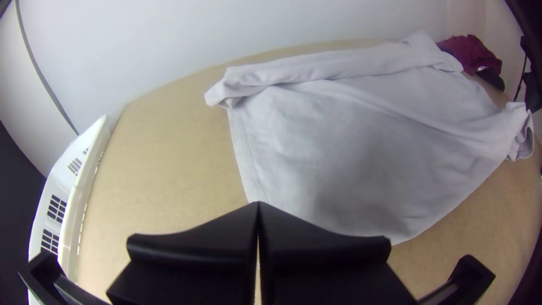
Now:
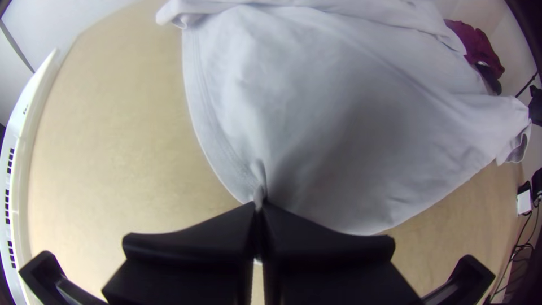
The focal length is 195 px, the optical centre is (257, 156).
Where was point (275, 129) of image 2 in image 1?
[314, 187]
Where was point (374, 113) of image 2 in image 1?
[386, 160]
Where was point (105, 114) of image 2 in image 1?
[178, 183]
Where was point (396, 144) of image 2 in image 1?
[406, 179]
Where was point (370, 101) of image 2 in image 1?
[382, 152]
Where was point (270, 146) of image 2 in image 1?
[311, 198]
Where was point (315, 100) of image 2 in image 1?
[340, 161]
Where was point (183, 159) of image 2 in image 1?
hidden
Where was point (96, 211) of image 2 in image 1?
hidden
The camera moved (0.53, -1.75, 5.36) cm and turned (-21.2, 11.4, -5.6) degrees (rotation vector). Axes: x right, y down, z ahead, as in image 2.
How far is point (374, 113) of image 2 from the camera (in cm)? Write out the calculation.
Same point in image 1: (386, 160)
Lens distortion: too large to triangulate
Depth ~ 14.2 cm
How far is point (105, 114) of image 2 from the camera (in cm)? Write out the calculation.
Same point in image 1: (178, 183)
Lens distortion: too large to triangulate
Depth ~ 13.3 cm
